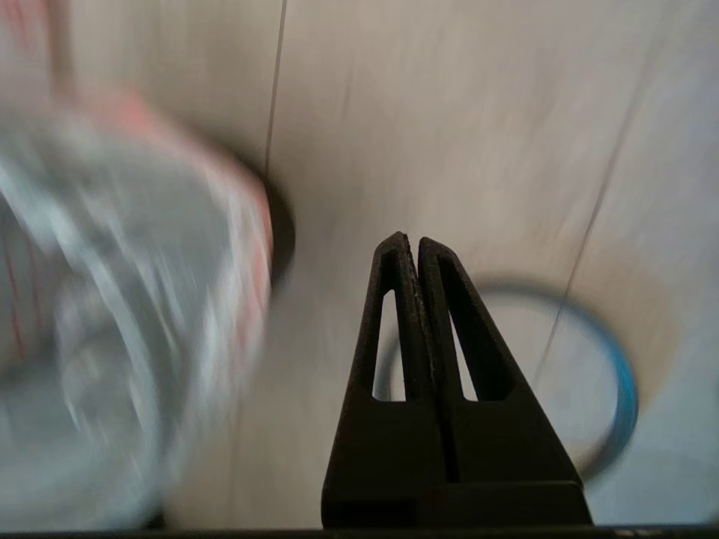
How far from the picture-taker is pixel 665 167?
0.378 metres

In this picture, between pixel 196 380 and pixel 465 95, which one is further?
pixel 465 95

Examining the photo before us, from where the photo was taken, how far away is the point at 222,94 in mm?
448

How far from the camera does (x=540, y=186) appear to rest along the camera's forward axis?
15.99 inches

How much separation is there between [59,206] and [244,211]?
0.256 feet

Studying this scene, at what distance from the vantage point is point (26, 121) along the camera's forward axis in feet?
0.705

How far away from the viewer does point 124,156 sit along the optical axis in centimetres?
22.2

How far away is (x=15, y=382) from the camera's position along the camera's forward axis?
1.102 ft

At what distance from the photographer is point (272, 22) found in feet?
1.359

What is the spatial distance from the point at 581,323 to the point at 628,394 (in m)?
0.084

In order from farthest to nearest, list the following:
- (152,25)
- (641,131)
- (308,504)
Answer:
1. (308,504)
2. (152,25)
3. (641,131)

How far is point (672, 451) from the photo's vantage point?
462mm

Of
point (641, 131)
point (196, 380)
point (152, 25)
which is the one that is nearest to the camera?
point (196, 380)

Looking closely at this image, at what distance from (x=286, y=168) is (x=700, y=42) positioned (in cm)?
35.0

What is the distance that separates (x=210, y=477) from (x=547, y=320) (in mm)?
452

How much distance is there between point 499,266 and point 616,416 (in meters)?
0.194

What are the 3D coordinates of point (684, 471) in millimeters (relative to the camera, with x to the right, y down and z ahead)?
(329, 205, 467)

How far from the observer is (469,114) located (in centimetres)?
40.0

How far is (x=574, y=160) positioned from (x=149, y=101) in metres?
0.397

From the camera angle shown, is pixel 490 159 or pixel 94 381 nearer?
pixel 94 381

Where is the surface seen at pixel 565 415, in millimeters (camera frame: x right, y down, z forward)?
(209, 149, 476)

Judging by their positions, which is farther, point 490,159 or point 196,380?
point 490,159

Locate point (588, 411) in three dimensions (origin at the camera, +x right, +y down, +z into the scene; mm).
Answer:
(229, 142, 468)
